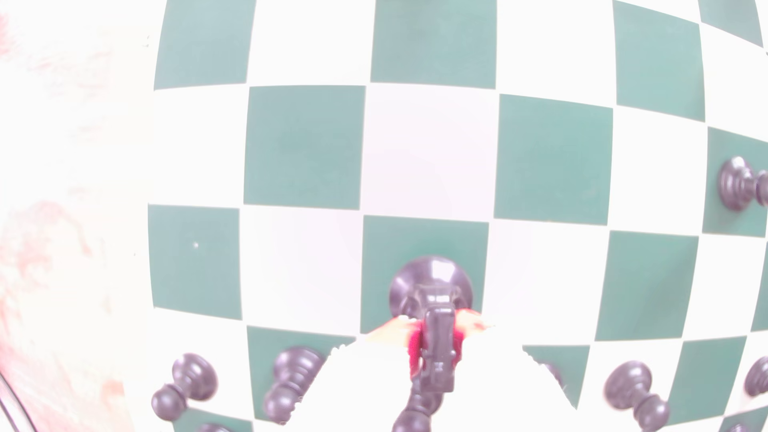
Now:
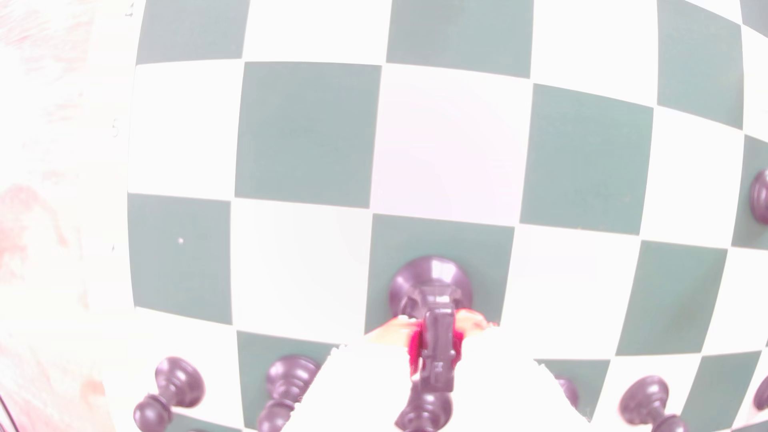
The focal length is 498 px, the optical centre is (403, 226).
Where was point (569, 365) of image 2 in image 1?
[551, 350]
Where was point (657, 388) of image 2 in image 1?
[639, 371]
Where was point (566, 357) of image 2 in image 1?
[547, 343]
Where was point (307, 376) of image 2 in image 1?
[311, 365]
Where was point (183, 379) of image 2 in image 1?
[198, 373]
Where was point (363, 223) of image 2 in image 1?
[356, 225]
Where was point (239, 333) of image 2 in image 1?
[249, 327]
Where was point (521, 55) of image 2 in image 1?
[488, 69]
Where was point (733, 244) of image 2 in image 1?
[704, 231]
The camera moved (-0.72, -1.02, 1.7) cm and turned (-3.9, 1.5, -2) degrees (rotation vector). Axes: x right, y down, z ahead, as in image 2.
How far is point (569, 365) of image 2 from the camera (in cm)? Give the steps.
Match in image 1: (551, 350)
Lens distortion: too large to triangulate
Depth ≈ 13.4 cm
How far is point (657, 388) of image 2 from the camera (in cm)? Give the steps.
Match in image 1: (639, 371)
Lens distortion: too large to triangulate
Depth ≈ 13.0 cm
